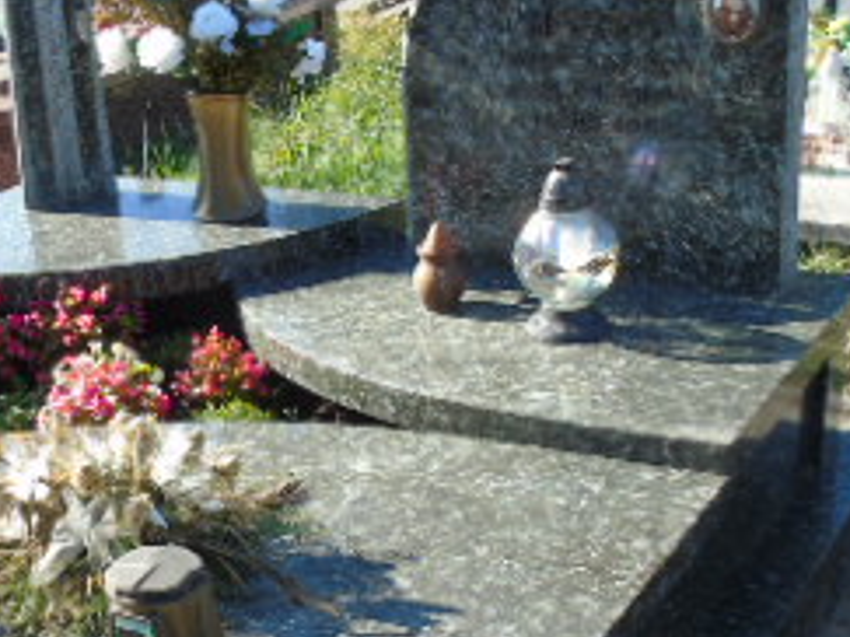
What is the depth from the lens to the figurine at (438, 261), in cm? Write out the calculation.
Opposite edges: (439, 219), (439, 314)
Actual size across the view ≈ 18.9 cm
Size in the image = 314 − 219 = 95 px
Focal length ≈ 1620 px
Distance from the camera = focal length × actual size ÷ size in the image = 1620 × 18.9 ÷ 95 = 322.3 cm
